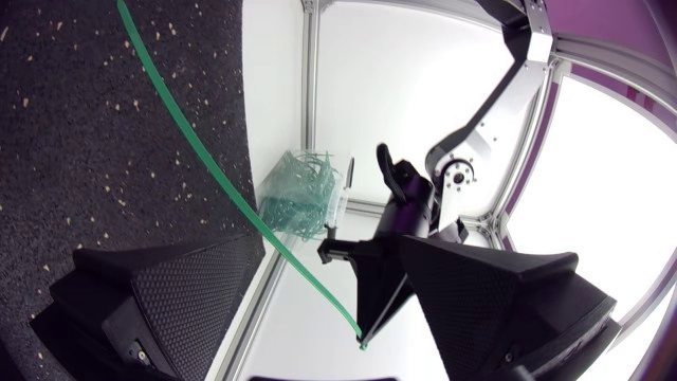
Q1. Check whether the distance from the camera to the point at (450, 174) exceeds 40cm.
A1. No

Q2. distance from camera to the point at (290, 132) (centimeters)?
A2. 65.2cm

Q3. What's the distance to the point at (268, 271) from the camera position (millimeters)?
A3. 609mm

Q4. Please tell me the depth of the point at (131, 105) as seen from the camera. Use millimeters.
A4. 154mm

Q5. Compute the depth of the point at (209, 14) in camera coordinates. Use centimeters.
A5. 21.6cm

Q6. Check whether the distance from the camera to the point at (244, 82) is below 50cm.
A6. Yes

